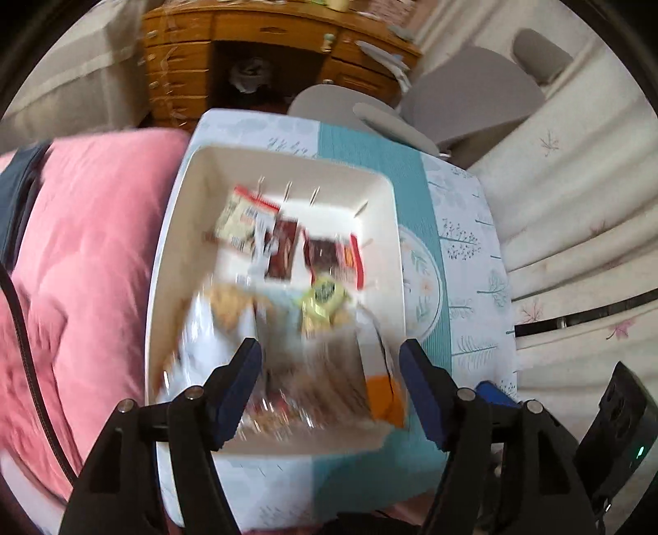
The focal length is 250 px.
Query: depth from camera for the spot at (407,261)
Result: From the viewpoint of this photo, the spot at (407,261) is 38.2 cm away.
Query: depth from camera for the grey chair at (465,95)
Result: From the viewpoint of this photo, the grey chair at (465,95) is 51.4 cm away.
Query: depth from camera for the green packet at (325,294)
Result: From the viewpoint of this photo, the green packet at (325,294) is 28.8 cm away.
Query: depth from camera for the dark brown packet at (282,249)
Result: From the viewpoint of this photo, the dark brown packet at (282,249) is 30.7 cm away.
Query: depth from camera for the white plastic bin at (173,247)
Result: From the viewpoint of this photo, the white plastic bin at (173,247) is 21.7 cm away.
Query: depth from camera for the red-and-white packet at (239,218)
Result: From the viewpoint of this photo, the red-and-white packet at (239,218) is 30.2 cm away.
